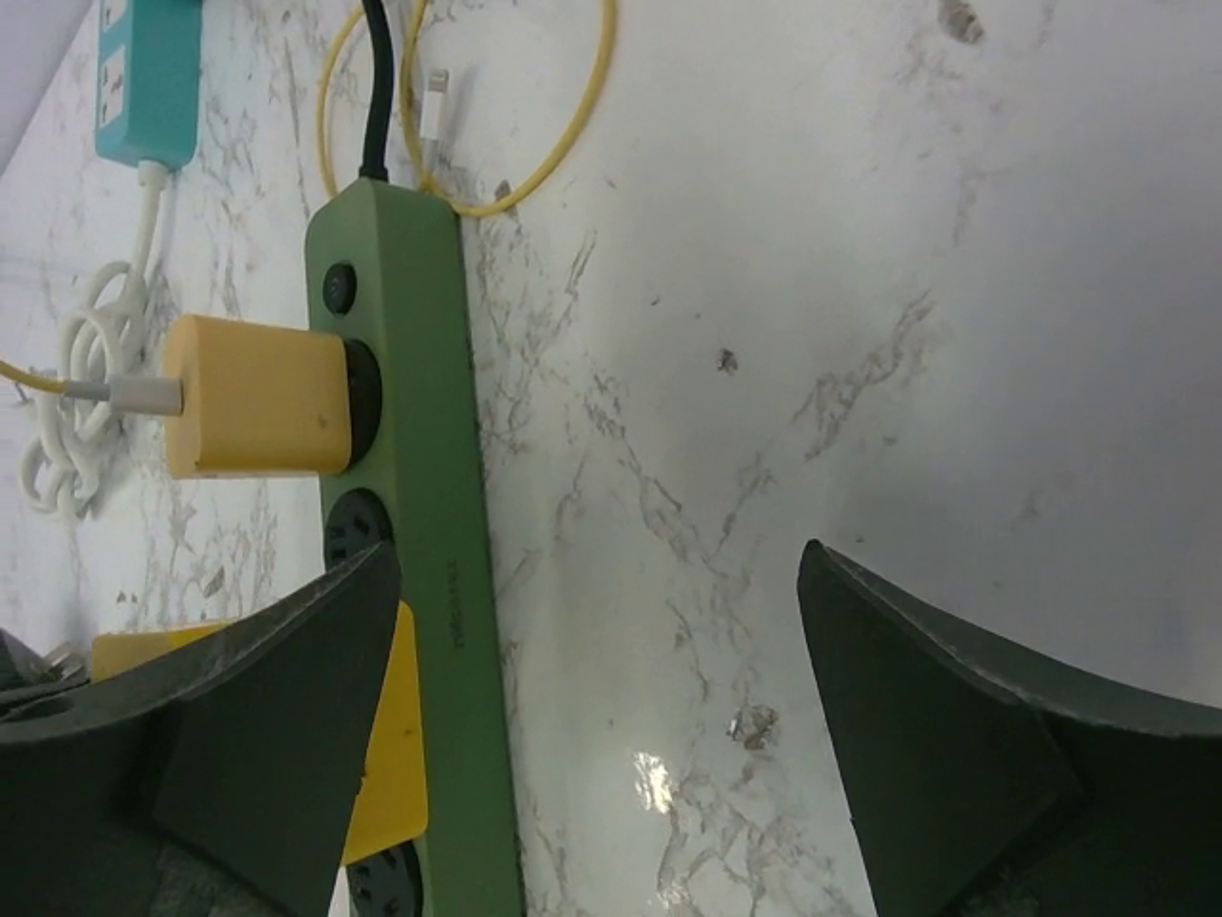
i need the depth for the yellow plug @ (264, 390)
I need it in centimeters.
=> 19.9 cm.
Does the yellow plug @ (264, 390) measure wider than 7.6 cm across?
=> No.
